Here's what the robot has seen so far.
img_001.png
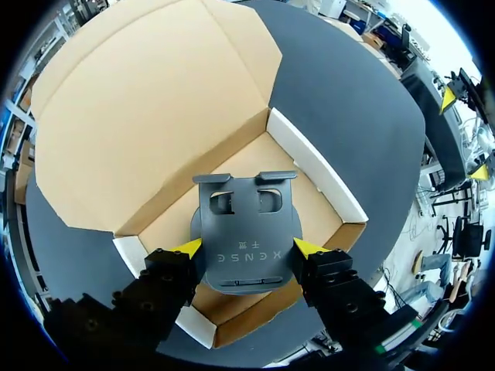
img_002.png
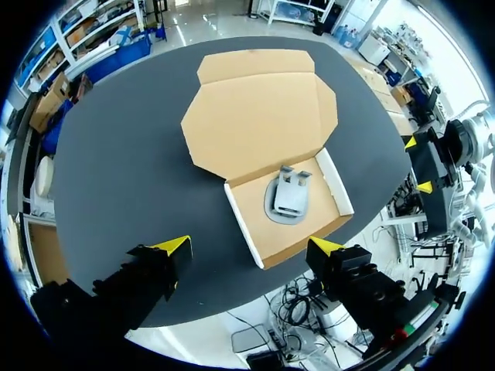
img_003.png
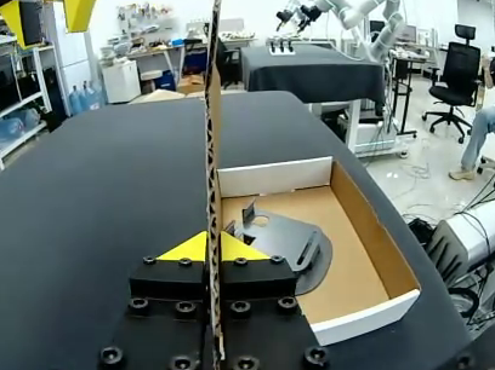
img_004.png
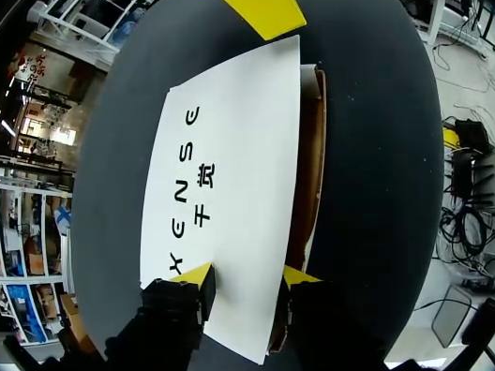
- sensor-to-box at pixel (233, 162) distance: 110mm
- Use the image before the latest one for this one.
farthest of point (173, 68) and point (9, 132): point (173, 68)
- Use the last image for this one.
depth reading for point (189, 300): 69mm
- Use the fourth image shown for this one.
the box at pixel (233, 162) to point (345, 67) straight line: 133mm
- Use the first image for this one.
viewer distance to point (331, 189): 136mm
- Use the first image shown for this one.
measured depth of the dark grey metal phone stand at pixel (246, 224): 92mm
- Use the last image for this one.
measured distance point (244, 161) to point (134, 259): 219mm
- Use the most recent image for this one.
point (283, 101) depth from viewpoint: 96mm
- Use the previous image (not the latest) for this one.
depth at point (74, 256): 217mm
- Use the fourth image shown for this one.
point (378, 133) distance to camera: 121mm
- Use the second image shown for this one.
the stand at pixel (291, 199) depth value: 262mm
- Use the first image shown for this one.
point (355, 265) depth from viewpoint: 148mm
